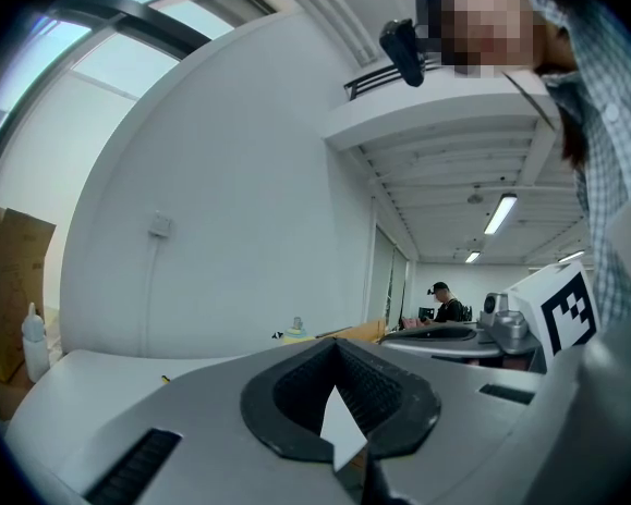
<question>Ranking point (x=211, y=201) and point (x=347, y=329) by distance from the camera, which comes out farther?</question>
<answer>point (x=347, y=329)</answer>
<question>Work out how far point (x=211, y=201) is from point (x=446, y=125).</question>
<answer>1.99 m</answer>
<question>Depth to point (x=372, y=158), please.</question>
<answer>1.75 m</answer>
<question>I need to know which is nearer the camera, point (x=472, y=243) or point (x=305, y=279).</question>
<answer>point (x=305, y=279)</answer>
